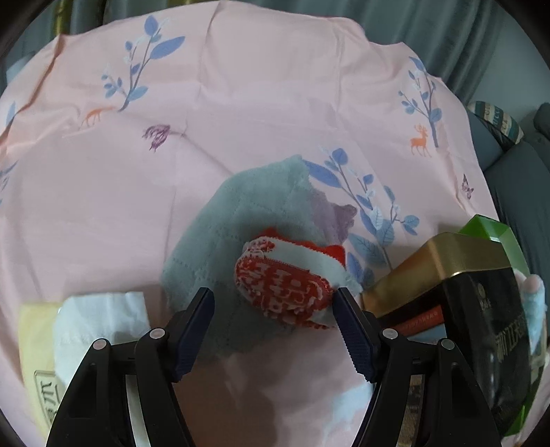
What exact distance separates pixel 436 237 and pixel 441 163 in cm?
37.7

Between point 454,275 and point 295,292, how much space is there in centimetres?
8.5

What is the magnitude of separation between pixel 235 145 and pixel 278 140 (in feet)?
0.192

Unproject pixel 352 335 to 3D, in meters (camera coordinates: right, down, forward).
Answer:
(0.035, 0.050, 0.082)

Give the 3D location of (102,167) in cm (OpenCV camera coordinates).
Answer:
(-19.2, -6.5, 17.7)

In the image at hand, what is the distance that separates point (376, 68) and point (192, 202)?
43.9cm

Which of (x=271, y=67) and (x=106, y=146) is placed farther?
(x=271, y=67)

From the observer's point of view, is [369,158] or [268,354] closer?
[268,354]

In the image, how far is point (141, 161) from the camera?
0.187m

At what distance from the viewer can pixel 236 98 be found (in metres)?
0.303

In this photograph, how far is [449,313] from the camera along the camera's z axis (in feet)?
0.230

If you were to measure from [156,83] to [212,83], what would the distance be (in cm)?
10.5

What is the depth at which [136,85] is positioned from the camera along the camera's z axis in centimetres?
26.7

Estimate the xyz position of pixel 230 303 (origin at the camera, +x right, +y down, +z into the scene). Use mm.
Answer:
(-28, 51, 128)

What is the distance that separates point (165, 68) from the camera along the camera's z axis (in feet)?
0.863

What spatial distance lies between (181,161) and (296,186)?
11.7 centimetres

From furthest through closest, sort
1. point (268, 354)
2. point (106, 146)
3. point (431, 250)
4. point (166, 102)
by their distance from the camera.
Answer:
1. point (166, 102)
2. point (106, 146)
3. point (268, 354)
4. point (431, 250)

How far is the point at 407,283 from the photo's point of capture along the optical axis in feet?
0.341

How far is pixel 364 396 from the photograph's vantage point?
106 millimetres

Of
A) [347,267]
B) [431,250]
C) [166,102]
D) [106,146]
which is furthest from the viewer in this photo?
[166,102]

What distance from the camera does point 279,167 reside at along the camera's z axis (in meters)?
0.161

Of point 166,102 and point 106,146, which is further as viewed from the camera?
point 166,102

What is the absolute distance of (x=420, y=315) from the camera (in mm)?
89
